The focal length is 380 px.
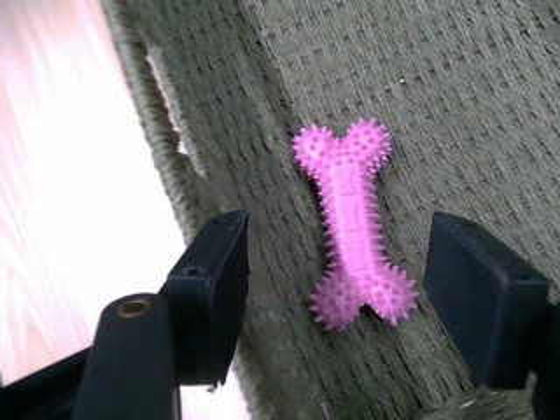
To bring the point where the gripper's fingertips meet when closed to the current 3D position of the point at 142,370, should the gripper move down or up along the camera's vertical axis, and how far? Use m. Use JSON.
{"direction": "down", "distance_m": 0.016}

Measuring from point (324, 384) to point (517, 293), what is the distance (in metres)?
0.175

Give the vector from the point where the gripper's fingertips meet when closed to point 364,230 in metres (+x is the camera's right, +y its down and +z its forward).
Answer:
(0.031, 0.005, 0.093)

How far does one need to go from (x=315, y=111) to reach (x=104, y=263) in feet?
0.574

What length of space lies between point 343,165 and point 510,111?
0.383 ft

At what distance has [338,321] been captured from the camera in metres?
0.198

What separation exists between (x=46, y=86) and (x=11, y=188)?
0.264ft

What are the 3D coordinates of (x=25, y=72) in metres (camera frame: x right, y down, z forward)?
(-0.196, -0.106, 0.302)

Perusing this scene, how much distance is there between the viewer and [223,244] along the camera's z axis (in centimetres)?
8.5

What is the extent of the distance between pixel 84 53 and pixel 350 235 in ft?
0.810

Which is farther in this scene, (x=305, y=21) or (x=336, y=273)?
(x=305, y=21)

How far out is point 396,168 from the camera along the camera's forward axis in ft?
0.771

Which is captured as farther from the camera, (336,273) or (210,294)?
(336,273)

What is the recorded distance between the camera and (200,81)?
0.880 feet

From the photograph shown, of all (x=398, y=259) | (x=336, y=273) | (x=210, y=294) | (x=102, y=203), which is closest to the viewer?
(x=210, y=294)

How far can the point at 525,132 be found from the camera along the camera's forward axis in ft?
0.742

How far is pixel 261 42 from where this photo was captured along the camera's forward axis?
26.6cm

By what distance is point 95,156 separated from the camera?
278 millimetres

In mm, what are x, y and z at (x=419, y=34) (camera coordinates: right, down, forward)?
(94, -118, 250)

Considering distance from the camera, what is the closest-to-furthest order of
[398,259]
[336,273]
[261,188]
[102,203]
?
1. [336,273]
2. [398,259]
3. [261,188]
4. [102,203]

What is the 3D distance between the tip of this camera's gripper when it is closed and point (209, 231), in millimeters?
38

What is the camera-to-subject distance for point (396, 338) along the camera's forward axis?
216 millimetres

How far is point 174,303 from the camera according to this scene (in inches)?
2.83

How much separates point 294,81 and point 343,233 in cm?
11.5

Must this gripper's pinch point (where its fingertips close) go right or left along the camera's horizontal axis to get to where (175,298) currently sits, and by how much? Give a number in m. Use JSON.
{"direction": "left", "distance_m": 0.034}

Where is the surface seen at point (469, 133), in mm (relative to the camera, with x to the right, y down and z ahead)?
(119, -48, 232)

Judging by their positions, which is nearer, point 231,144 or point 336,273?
point 336,273
